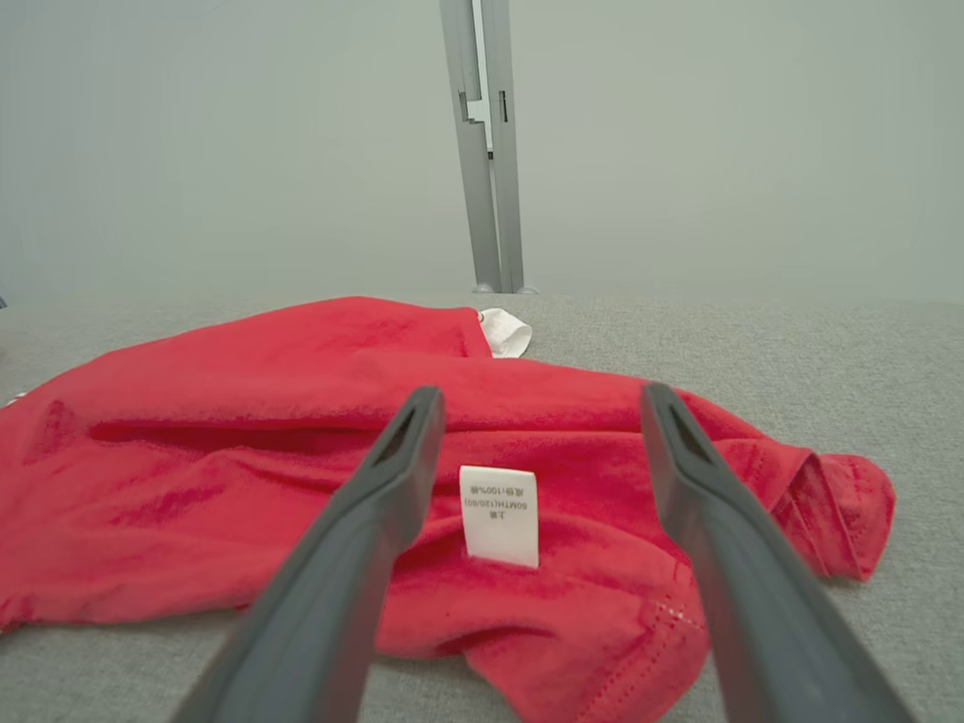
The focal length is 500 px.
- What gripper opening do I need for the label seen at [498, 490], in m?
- It measures about 0.025 meters.
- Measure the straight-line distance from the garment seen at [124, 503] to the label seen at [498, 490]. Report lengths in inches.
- The distance is about 7.3 inches.
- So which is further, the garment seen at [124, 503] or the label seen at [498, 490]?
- The garment, I'd say.
